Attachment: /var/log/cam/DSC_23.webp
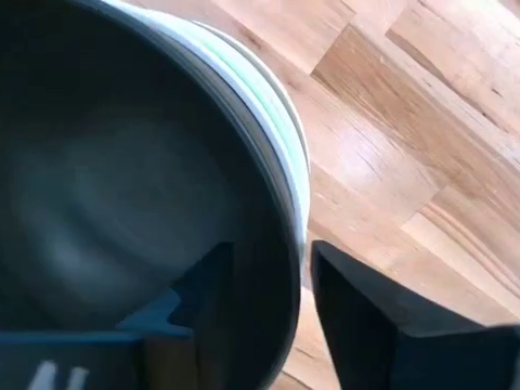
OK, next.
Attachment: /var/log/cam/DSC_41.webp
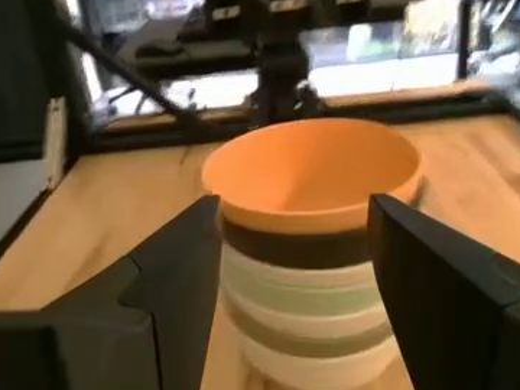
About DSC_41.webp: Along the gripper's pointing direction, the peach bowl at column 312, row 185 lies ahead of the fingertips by 9.8 in.
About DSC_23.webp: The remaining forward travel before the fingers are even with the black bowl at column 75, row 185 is 1.7 in.
